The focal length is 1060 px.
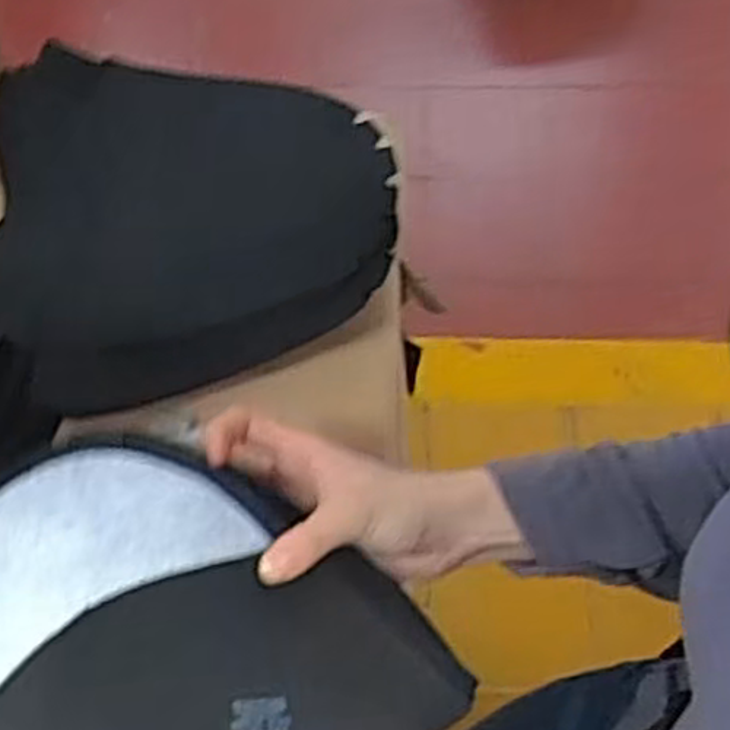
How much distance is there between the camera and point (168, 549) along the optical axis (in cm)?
48.8

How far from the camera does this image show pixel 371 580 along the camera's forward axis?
512mm

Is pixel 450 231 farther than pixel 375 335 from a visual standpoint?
Yes

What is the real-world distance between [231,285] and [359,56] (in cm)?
125.5

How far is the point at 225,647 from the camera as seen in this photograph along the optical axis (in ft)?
1.535

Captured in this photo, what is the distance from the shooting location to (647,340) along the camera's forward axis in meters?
1.477

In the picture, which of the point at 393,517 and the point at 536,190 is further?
the point at 536,190

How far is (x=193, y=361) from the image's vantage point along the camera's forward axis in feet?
1.998

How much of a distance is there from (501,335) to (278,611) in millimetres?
1033

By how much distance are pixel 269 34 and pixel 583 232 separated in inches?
26.61

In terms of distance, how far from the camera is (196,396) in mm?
617

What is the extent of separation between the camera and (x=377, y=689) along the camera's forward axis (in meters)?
0.470

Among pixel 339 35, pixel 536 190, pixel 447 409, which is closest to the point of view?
pixel 447 409

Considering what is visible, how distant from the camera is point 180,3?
187.1 cm

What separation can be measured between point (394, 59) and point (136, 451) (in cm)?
136.6

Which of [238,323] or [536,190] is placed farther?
[536,190]

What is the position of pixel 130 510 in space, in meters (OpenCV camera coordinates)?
(-0.111, 0.069, 0.500)

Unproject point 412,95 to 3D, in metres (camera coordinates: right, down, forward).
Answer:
(0.075, -0.432, 1.709)

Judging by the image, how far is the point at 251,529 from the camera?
49.5cm

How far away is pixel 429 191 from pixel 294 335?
1.020m

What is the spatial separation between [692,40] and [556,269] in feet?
1.700

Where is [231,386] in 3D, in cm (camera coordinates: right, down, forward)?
(-7.9, 1.2, 62.2)

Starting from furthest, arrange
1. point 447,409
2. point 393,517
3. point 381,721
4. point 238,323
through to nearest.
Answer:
point 447,409, point 238,323, point 393,517, point 381,721
